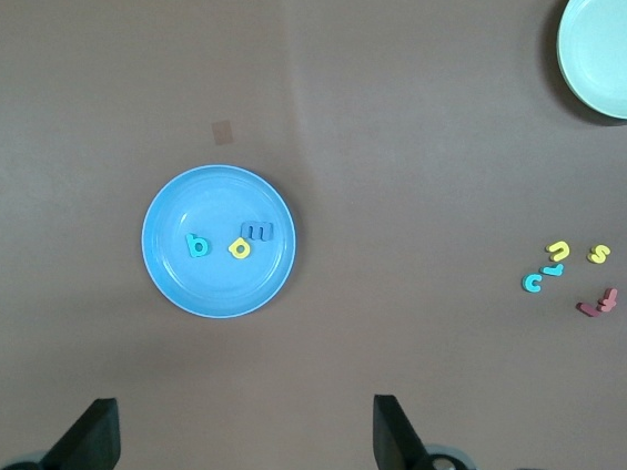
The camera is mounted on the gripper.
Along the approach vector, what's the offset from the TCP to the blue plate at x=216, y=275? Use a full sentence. The blue plate at x=216, y=275 lies ahead of the gripper tips, along the gripper axis, by 41.1 cm.
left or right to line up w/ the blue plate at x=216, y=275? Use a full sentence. The side of the gripper that the blue plate at x=216, y=275 is on is the left.
